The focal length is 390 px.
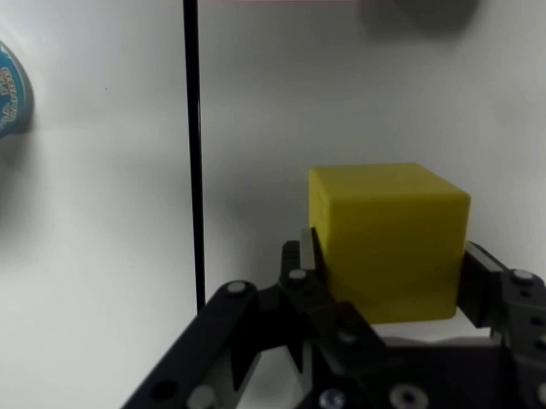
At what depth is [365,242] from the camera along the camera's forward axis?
0.137 m

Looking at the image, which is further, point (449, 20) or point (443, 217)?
point (449, 20)

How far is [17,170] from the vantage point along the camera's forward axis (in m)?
0.244

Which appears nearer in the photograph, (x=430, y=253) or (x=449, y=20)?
(x=430, y=253)

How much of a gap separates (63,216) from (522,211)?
0.959 feet

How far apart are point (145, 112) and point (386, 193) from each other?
0.493 ft

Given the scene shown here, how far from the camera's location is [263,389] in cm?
31.7

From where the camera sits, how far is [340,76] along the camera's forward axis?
0.209 meters

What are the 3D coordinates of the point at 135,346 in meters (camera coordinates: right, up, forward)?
(-0.103, -0.108, 0.304)

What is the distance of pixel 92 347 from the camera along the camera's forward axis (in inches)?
12.06

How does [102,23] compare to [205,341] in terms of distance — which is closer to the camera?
[205,341]

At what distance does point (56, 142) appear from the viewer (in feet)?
0.770

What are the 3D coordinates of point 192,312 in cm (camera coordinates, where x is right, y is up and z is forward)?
(-5.8, -7.9, 28.7)

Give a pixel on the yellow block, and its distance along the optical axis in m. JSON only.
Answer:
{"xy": [397, 227], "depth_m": 0.135}

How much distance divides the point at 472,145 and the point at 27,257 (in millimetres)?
293

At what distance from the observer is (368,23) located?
0.197m

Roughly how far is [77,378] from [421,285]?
0.973 ft

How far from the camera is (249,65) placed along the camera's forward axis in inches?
8.22
